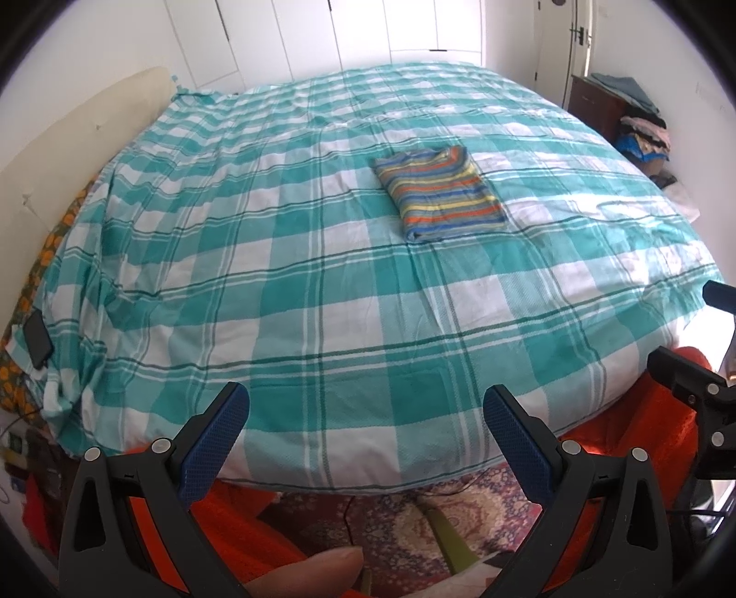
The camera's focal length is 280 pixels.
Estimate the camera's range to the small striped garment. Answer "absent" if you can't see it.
around 19.3 inches
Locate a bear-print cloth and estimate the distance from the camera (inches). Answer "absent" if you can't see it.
absent
